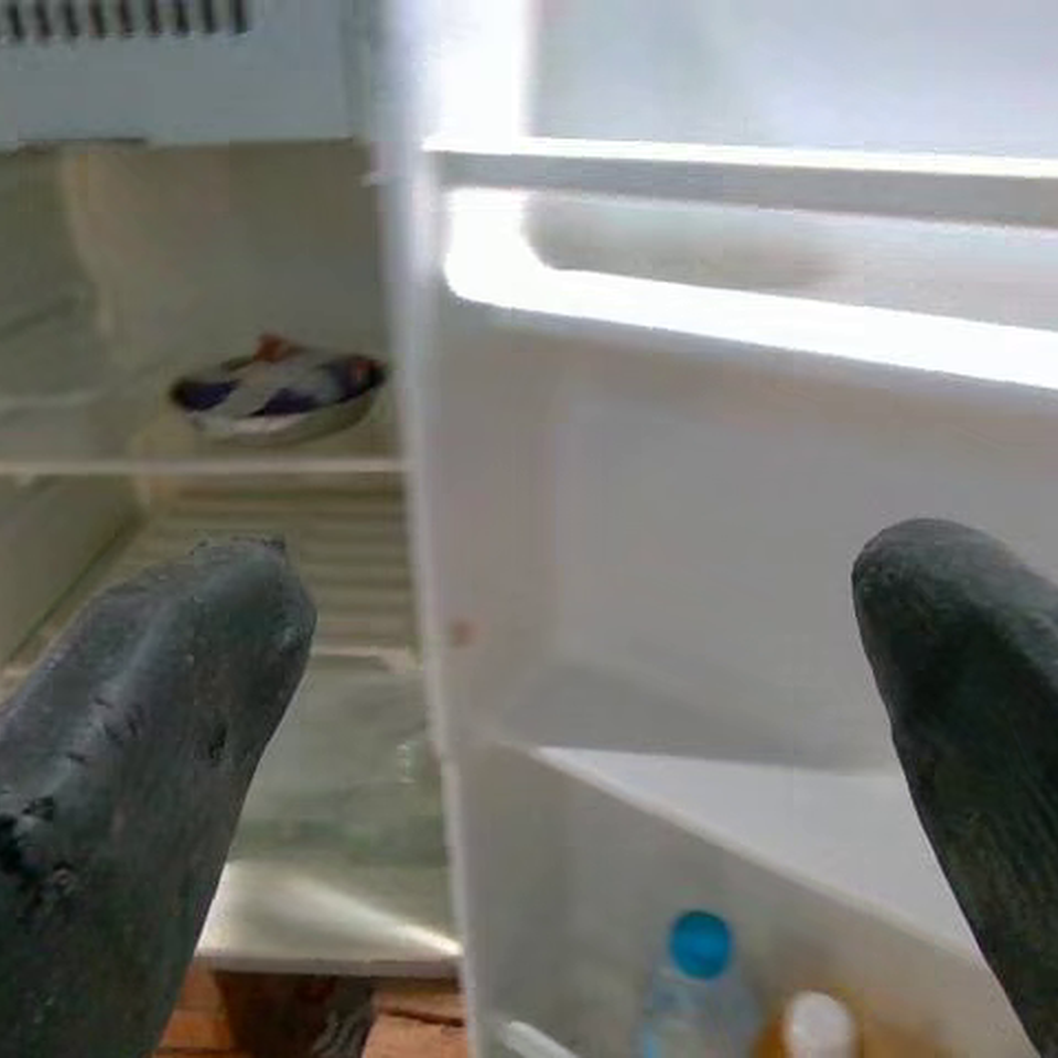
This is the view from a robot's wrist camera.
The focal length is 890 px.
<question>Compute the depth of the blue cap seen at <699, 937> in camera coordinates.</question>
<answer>Roughly 43.7 cm.</answer>
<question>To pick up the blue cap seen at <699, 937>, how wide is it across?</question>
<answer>Roughly 3.1 cm.</answer>
